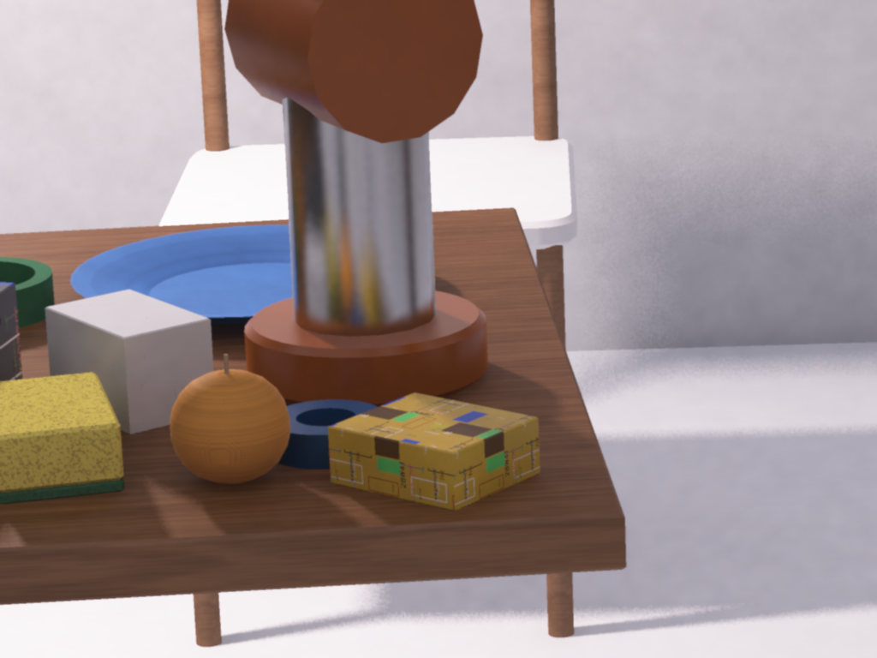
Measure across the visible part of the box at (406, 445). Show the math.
Actual size: about 11.0 cm
Edges: (328, 430), (539, 472)
Size in the image = sqrt((539 - 328)^2 + (472 - 430)^2) = 215 px
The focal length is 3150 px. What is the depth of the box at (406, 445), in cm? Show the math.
Distance from the camera = focal length * actual size / size in the image = 3150 * 11.0 / 215 = 161.2 cm
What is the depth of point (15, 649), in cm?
340.3
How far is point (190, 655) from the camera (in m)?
3.36
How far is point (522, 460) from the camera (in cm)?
160.9
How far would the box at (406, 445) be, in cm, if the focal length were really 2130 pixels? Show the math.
Distance from the camera = focal length * actual size / size in the image = 2130 * 11.0 / 215 = 109.0 cm
